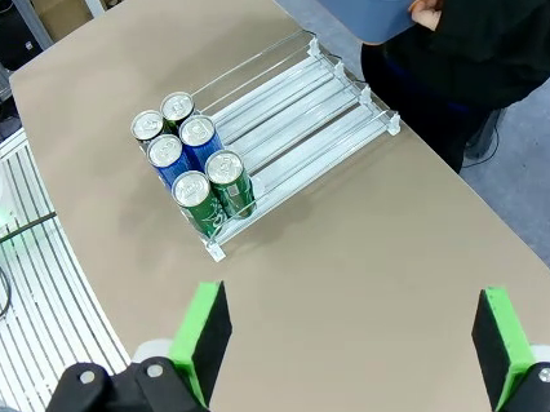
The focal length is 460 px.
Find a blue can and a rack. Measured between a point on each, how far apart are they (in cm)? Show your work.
Blue can: at (196, 132), depth ≈ 62.7 cm
Rack: at (291, 110), depth ≈ 81.0 cm
Difference in the image plane ≈ 12.4 cm
Depth difference = 81.0 - 62.7 = 18.3 cm
Distance = √(difference in the image plane² + depth difference²) = √(12.4² + 18.3²) = 22.1 cm
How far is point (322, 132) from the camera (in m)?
0.791
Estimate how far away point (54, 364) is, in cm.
70.5
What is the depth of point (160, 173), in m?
0.631
